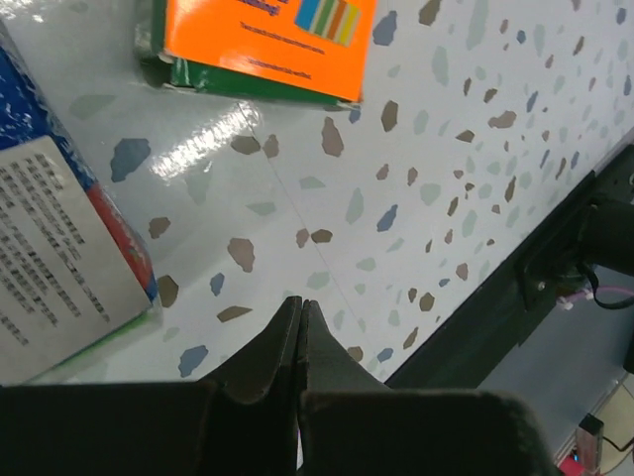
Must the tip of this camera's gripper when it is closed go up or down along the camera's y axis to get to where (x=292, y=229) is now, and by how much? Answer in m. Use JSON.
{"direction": "up", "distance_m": 0.030}

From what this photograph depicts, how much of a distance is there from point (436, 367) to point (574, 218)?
0.624 feet

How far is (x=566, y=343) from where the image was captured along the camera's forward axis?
0.490 m

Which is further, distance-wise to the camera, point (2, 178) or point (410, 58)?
point (410, 58)

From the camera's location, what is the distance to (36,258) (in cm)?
8.4

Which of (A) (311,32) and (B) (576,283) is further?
(B) (576,283)

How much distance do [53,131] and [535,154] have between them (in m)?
0.321

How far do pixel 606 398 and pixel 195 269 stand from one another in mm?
860

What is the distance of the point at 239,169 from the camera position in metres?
0.172

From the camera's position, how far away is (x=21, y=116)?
76mm

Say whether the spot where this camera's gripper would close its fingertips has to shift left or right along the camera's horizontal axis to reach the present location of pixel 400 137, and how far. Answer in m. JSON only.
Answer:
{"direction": "right", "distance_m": 0.052}

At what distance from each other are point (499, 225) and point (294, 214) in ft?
0.635

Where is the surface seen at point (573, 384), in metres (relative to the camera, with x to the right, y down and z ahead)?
(0.375, 0.215, 0.573)

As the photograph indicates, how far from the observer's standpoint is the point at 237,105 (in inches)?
6.39

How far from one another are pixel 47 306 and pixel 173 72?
0.219ft

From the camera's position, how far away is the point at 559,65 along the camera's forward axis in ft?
0.927

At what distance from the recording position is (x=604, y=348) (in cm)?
60.0

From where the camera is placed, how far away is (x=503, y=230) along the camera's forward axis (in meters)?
0.317

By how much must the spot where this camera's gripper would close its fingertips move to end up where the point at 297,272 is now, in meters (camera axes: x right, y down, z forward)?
(-0.006, -0.007, 0.063)

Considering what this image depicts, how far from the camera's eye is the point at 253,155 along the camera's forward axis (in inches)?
6.84

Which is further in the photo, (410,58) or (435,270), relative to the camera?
(435,270)

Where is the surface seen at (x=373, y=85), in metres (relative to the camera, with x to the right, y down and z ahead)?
(0.026, -0.080, 0.197)

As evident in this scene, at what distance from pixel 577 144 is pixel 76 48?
372 mm

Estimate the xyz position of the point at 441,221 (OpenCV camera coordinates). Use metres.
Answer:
(0.082, -0.014, 0.267)

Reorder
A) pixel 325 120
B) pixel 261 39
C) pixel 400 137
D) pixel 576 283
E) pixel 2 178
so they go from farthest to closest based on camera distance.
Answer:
pixel 576 283 → pixel 400 137 → pixel 325 120 → pixel 261 39 → pixel 2 178

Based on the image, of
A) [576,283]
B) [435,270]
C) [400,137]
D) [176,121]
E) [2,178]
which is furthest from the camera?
[576,283]

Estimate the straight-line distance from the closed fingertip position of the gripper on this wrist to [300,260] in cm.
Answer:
6.3
